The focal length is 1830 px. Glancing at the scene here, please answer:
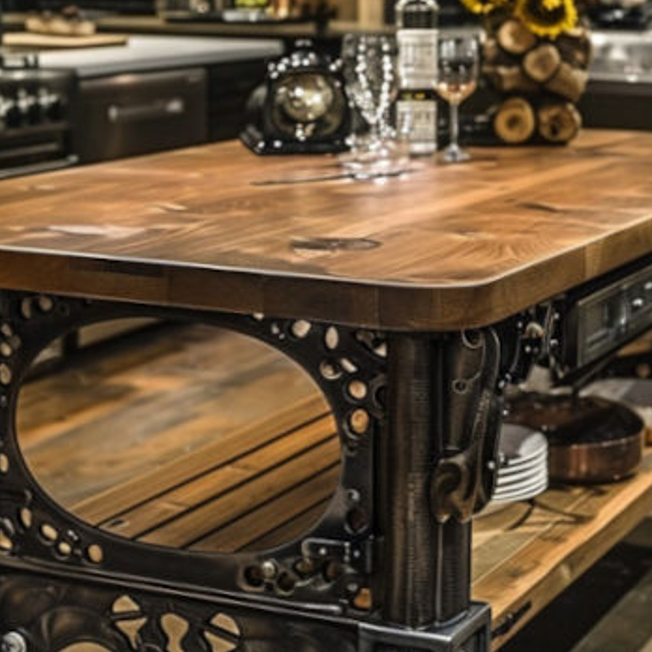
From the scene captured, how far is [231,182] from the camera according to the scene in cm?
314

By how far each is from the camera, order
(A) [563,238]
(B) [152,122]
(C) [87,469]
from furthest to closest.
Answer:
(B) [152,122], (C) [87,469], (A) [563,238]

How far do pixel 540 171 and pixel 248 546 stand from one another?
1.10 m

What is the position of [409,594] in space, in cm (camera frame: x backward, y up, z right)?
(-234, -34, 11)

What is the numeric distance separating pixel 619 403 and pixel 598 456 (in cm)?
41

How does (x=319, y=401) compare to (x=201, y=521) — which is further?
(x=319, y=401)

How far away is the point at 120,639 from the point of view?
2.58m

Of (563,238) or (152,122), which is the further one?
(152,122)

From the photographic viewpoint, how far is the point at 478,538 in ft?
9.41

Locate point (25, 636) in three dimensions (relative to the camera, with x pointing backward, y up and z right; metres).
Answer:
(-2.65, -0.45, -0.43)

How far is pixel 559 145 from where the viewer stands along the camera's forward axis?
3.87 meters

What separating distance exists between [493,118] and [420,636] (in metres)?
1.78

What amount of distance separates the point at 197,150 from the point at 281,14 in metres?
4.24

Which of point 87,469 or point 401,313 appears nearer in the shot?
point 401,313

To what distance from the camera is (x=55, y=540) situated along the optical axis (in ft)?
8.50

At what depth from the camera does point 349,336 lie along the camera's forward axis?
2324mm

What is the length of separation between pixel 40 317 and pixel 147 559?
0.37 meters

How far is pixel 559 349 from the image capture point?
2.72m

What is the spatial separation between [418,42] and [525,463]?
0.93 meters

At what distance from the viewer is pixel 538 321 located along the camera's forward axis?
2.54m

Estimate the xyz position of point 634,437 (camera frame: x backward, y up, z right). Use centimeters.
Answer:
(-328, -20, 55)

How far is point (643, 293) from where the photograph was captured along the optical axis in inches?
120

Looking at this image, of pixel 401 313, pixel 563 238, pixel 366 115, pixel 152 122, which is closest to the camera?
pixel 401 313
